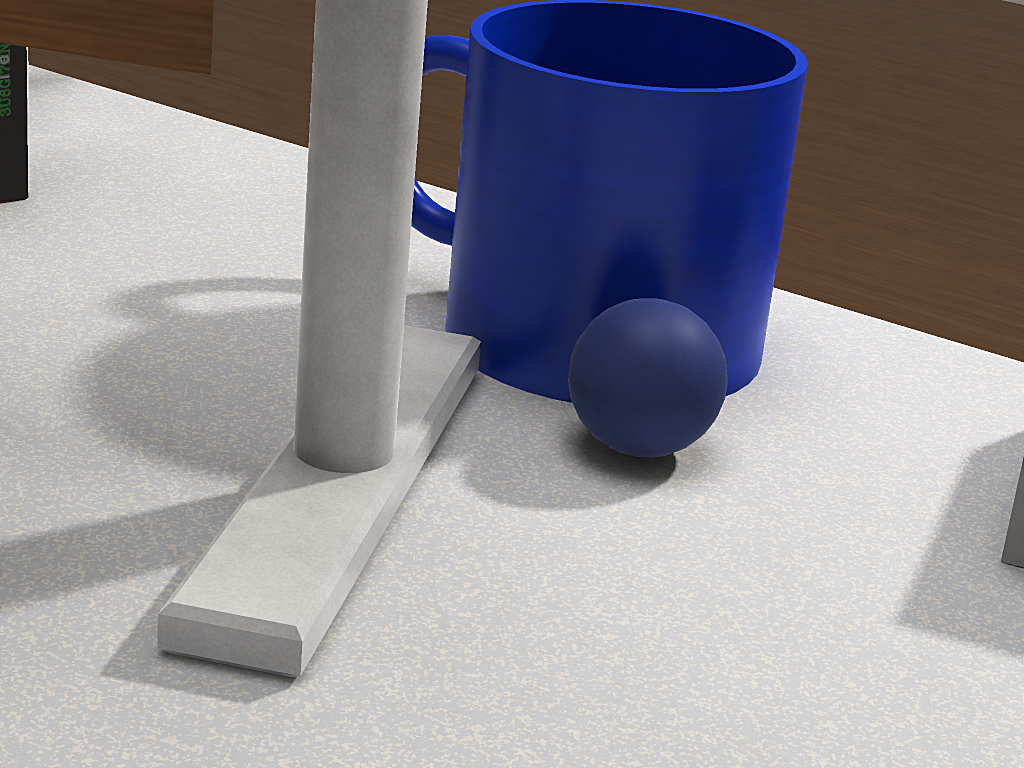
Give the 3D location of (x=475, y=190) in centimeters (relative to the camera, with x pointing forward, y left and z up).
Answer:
(53.0, 1.0, 5.1)

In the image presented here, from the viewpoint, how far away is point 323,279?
0.437 metres

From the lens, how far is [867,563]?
463 millimetres

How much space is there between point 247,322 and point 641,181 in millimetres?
125

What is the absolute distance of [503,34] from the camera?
556 mm

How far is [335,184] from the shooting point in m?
0.427

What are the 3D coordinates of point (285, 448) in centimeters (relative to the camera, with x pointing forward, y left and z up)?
(46.4, 5.3, -1.5)

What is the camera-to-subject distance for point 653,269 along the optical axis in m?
0.513

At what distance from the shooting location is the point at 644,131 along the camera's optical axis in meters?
0.497

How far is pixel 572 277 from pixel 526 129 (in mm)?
40

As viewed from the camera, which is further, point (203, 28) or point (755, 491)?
point (755, 491)

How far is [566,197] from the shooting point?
0.508 metres

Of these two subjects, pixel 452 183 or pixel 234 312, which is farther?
pixel 452 183

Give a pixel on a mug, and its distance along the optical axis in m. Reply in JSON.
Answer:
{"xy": [613, 177], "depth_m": 0.503}

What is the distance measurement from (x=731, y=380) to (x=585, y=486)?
0.074 m

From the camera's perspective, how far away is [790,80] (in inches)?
20.20

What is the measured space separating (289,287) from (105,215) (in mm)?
78

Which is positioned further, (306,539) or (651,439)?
(651,439)
